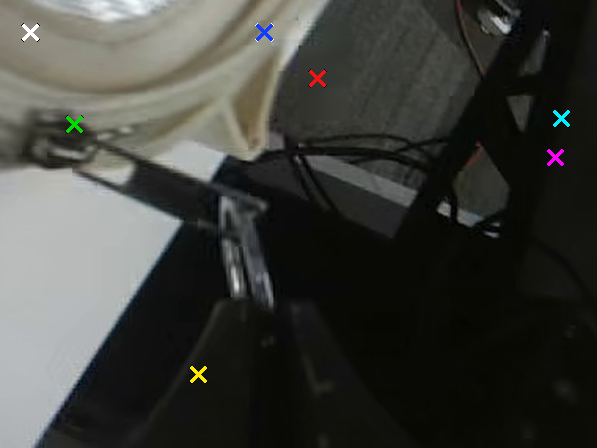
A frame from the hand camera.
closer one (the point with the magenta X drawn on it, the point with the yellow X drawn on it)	the point with the yellow X drawn on it
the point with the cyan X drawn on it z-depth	17.3 in
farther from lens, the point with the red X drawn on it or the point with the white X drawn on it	the point with the red X drawn on it
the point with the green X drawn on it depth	4.0 in
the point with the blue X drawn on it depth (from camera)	4.6 in
